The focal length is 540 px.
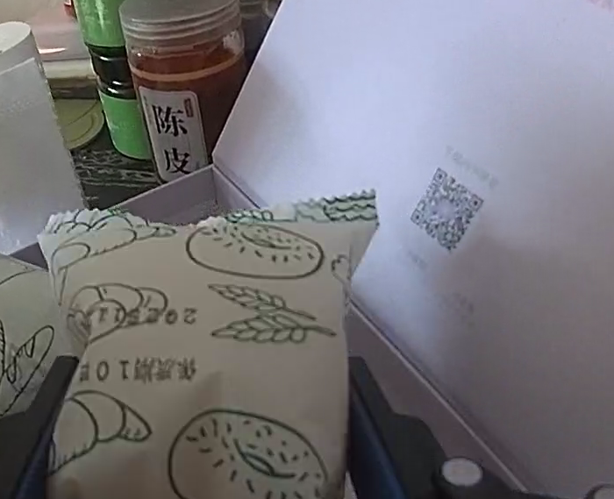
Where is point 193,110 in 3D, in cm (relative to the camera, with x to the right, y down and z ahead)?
(-5.3, -6.7, 24.9)

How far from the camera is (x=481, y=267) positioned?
0.15 m

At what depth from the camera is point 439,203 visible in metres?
0.16

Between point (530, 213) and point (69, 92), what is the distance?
0.36 m

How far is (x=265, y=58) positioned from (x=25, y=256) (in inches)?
5.13

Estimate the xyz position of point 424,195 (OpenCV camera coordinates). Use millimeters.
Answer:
(37, -16, 165)

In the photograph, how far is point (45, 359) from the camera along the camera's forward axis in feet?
0.43

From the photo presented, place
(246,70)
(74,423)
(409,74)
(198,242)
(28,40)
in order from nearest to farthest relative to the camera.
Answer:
(74,423), (198,242), (409,74), (28,40), (246,70)

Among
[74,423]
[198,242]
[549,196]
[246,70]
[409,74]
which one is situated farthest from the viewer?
[246,70]

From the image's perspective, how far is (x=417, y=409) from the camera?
16.9 centimetres

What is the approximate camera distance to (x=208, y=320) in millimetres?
101

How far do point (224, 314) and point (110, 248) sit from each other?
0.103 ft

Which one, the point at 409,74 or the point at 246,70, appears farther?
the point at 246,70

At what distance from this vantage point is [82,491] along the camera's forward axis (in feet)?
0.27

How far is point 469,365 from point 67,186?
0.17 meters

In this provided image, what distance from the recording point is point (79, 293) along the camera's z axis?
0.10 metres

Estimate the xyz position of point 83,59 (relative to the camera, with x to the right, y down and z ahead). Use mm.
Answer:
(-168, -147, 371)

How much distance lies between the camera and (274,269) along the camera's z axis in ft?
0.36

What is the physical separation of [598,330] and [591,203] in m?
0.03

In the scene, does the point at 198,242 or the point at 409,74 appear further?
the point at 409,74

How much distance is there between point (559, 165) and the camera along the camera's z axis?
136 millimetres

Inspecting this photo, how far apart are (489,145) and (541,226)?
0.093 feet
